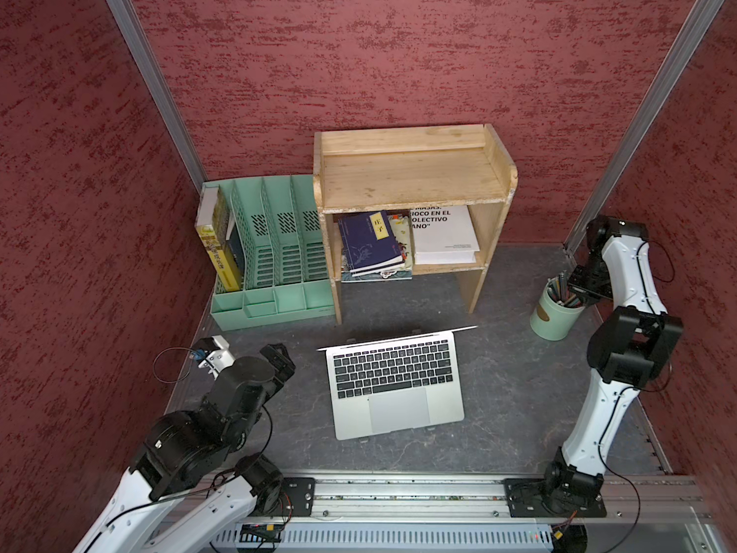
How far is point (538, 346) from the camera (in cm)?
100.3
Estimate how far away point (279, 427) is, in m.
0.84
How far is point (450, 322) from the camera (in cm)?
103.6
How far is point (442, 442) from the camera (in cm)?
83.0
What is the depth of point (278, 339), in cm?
100.3
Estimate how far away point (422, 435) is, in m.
0.84
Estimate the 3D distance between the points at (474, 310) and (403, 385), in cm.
34.5
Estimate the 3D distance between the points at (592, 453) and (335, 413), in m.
0.52
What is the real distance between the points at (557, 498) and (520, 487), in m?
0.08
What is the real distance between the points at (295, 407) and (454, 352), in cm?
41.3
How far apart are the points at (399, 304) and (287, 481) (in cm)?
53.2
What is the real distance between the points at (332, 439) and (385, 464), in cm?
13.4
